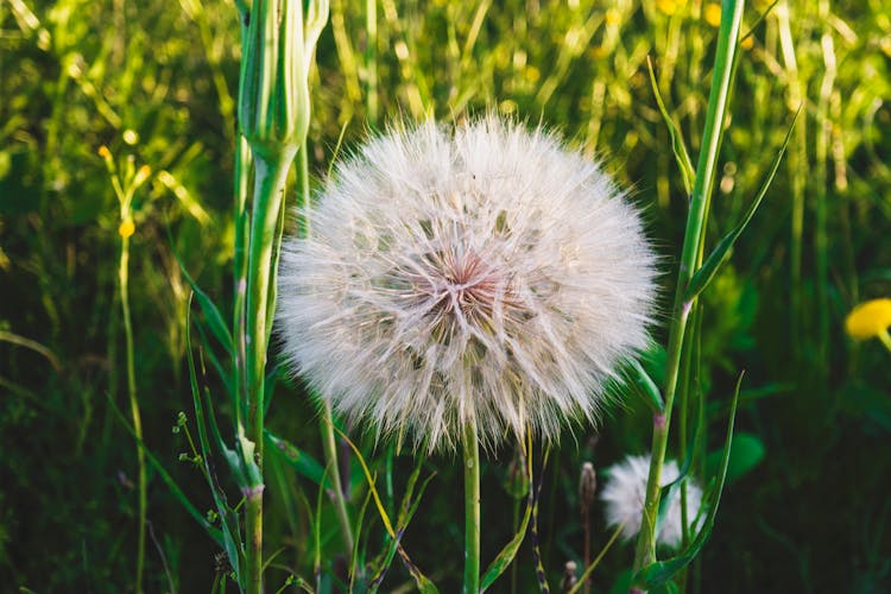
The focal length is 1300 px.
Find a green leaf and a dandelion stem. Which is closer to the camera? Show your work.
Green leaf: at (207, 462), depth ~ 29.4 cm
Dandelion stem: at (335, 476), depth ~ 35.2 cm
Compare the depths: 29.4 < 35.2
Closer to the camera: green leaf
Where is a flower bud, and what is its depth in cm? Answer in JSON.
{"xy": [587, 487], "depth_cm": 35.2}
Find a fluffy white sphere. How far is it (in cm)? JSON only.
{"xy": [466, 284], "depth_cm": 31.7}
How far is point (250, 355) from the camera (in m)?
0.285
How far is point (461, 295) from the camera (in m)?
0.316
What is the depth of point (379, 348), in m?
0.314
